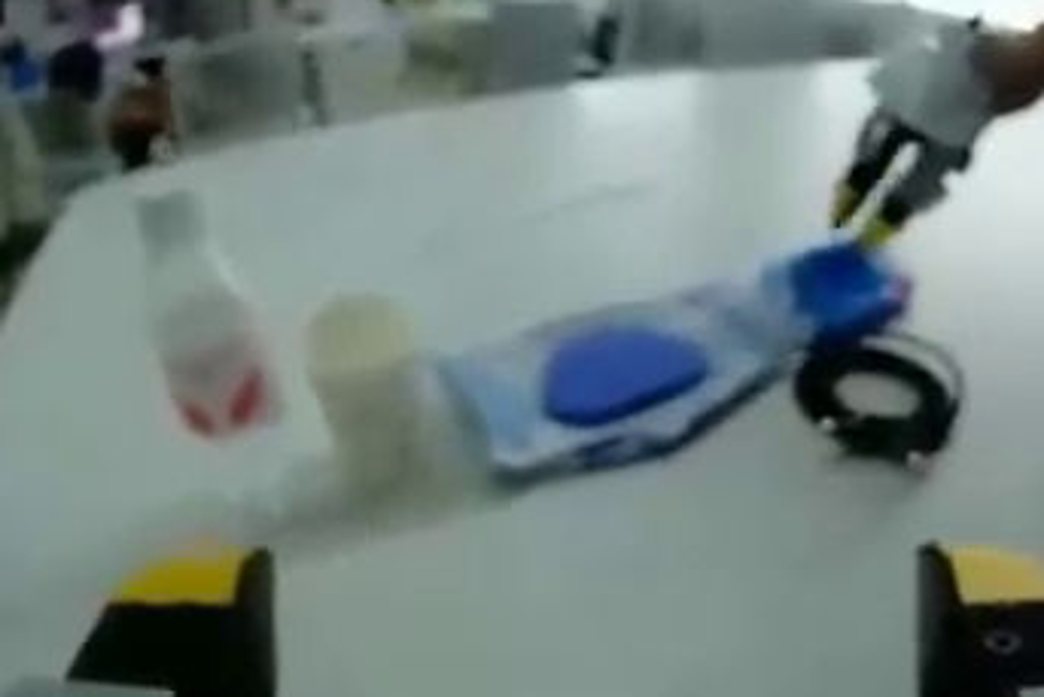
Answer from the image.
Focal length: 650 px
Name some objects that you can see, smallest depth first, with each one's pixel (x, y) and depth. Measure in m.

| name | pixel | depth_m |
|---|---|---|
| clear plastic bottle | [205, 333] | 0.247 |
| beige paper cup | [363, 354] | 0.296 |
| blue white wipes package | [619, 385] | 0.384 |
| black cable coil | [929, 372] | 0.389 |
| blue plastic object | [604, 375] | 0.393 |
| blue plastic object | [841, 290] | 0.460 |
| white office chair | [540, 44] | 1.643 |
| white office chair | [65, 132] | 1.751 |
| white office chair | [229, 86] | 2.233 |
| white office chair | [363, 77] | 2.997 |

